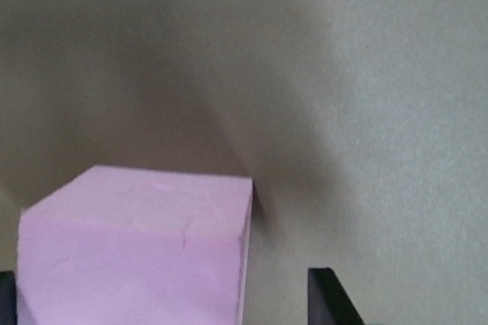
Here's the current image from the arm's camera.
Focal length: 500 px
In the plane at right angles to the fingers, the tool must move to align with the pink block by 6 millimetres to the left and 22 millimetres up.
